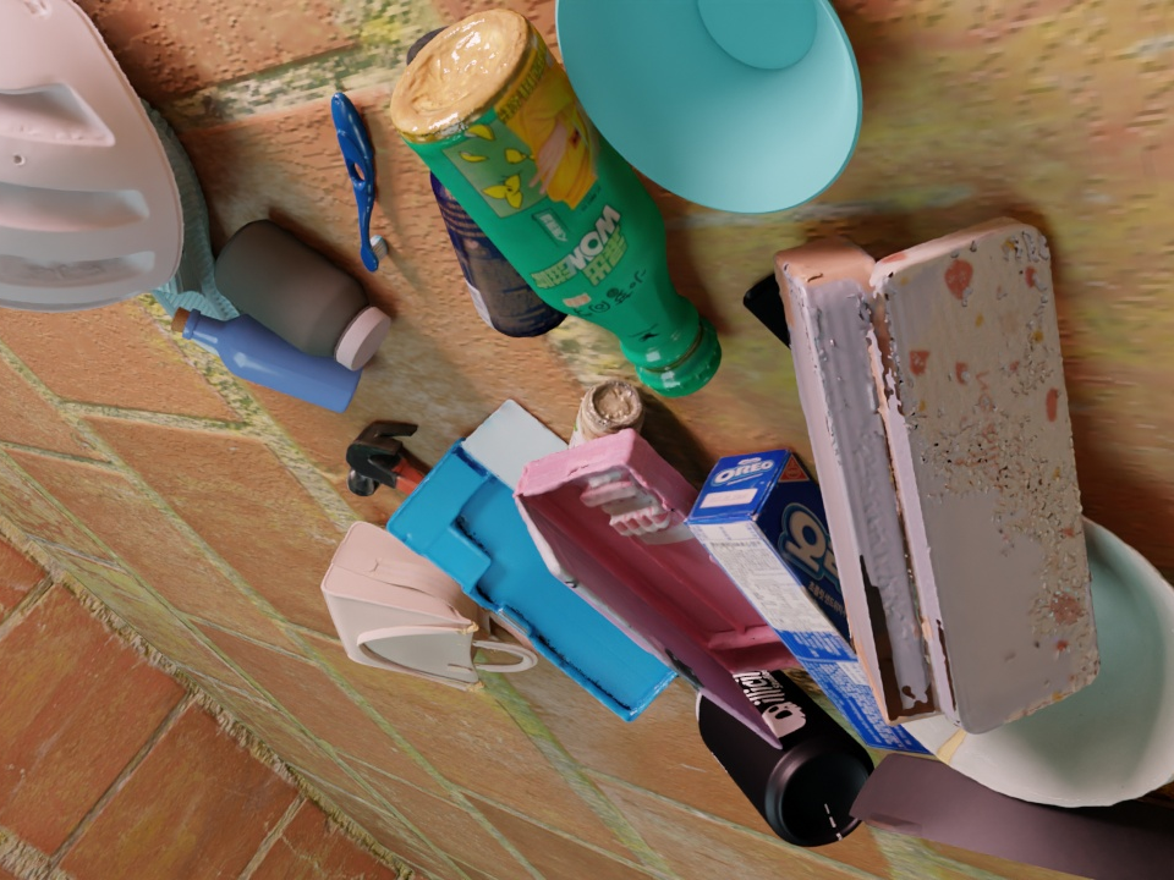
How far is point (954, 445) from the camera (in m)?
0.440
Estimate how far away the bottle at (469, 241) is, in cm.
54.4
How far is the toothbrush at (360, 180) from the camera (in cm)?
64.3
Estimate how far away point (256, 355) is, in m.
0.772
